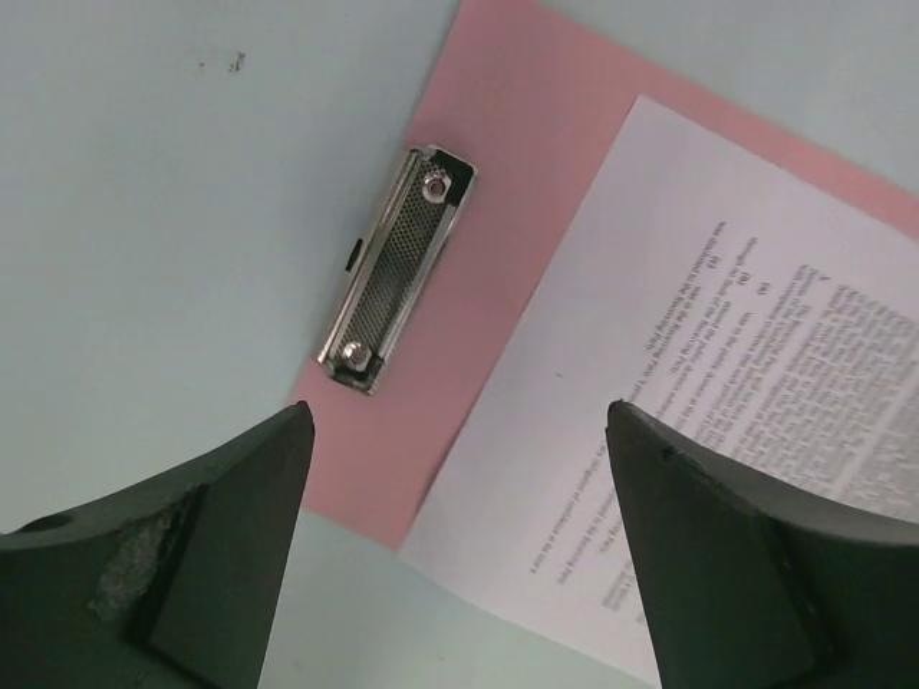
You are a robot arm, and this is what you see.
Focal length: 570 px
- If the gripper moves 6.2 cm in the direction it points, is it still short of the pink folder at 532,94, or not?
- Yep
- Looking at this photo, what's the depth of the sheet at 720,294? Answer in a sentence.
- In camera coordinates, the sheet at 720,294 has a depth of 22.2 cm.
- Which way to the sheet at 720,294 from the tool tip, left or right? Answer in a sentence.
- Measured against the claw, the sheet at 720,294 lies right.
- If the jaws kept going straight ahead, would they pass within 2 cm of the pink folder at 532,94?
- Nope
